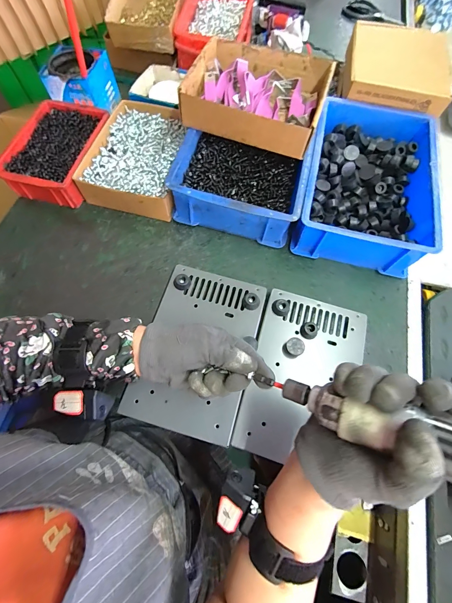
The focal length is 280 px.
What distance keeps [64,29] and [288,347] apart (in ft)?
2.738

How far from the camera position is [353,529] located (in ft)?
1.308

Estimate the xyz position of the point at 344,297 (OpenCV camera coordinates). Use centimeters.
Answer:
(19.2, -0.6, 45.7)

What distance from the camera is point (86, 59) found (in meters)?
0.526

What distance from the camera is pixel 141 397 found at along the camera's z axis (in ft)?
1.212

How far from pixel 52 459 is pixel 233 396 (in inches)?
8.05

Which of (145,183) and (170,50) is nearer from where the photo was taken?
(145,183)

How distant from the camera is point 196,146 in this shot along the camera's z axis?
492 millimetres

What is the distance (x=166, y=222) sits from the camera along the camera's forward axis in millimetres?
497

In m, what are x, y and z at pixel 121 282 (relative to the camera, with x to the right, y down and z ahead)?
(-0.167, -0.030, 0.450)

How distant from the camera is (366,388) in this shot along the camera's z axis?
0.647ft

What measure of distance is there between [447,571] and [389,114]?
27.00 inches

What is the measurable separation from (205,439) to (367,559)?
0.286m

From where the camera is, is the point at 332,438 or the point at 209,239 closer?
the point at 332,438

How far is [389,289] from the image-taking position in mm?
463

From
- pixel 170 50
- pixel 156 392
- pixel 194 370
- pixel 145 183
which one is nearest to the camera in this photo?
pixel 194 370

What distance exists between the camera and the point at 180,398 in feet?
1.216

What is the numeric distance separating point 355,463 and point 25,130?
27.08 inches

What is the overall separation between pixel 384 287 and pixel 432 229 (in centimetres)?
10.6

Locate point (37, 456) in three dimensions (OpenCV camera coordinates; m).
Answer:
(-0.167, 0.137, 0.250)

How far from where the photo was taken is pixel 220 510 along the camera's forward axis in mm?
286

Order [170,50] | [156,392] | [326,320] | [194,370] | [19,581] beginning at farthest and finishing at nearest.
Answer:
[170,50] → [326,320] → [156,392] → [194,370] → [19,581]

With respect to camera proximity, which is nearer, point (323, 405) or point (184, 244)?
point (323, 405)
